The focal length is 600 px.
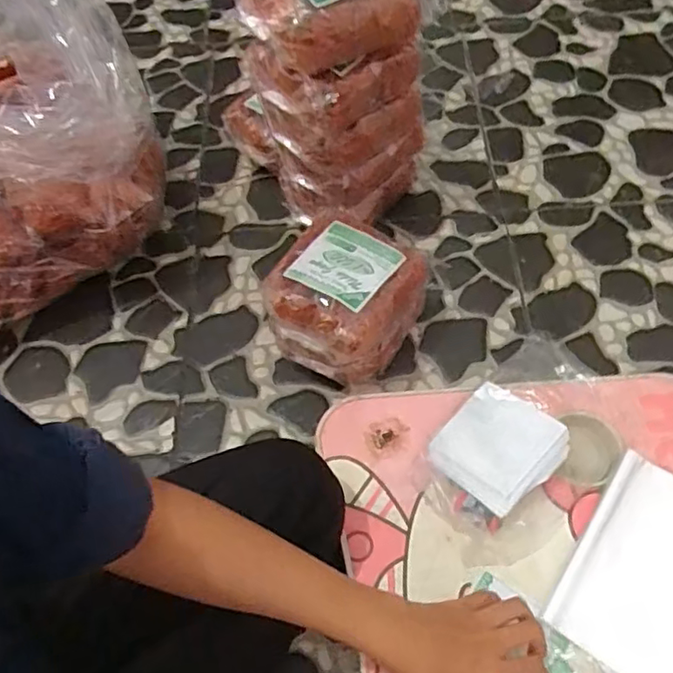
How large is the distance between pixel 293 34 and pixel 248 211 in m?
0.29

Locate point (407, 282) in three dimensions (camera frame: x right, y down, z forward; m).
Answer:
(0.071, -0.054, 0.609)

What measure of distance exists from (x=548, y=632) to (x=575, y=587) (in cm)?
4.5

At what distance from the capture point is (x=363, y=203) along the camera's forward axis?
73.6 cm

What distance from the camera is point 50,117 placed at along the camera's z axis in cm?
56.4

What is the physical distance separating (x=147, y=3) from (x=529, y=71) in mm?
591

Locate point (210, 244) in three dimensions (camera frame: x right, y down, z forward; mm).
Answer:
(-158, -115, 775)

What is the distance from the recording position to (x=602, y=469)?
551 mm

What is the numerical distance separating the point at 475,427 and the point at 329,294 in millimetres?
188

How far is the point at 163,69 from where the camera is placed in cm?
91.5

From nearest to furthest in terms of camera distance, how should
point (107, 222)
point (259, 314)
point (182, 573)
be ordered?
point (182, 573), point (107, 222), point (259, 314)

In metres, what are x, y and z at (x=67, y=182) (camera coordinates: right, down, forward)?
(-0.267, -0.152, 0.622)

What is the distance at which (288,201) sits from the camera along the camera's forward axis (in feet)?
2.55

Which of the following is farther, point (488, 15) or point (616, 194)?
point (488, 15)

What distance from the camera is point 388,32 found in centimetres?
57.4

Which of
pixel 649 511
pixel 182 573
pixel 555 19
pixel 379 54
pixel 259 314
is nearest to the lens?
pixel 182 573

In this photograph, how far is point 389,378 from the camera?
662 mm

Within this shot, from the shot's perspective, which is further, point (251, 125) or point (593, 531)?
point (251, 125)

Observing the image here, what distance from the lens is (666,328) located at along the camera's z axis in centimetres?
66.9

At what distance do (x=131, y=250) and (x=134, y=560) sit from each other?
1.451ft

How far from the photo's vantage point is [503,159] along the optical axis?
0.82m

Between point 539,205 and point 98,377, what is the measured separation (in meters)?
0.58

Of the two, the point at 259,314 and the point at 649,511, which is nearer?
the point at 649,511
